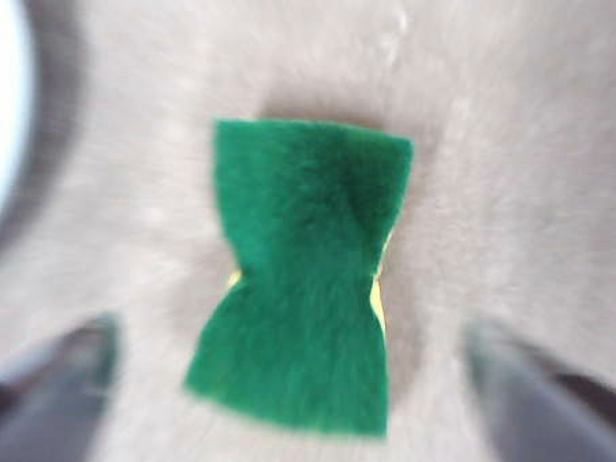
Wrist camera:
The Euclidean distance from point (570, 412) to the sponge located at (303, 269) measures 4.9 in.
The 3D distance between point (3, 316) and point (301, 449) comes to 5.1 in.
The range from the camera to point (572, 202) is 8.7 in.
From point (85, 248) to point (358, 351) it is 4.7 in.
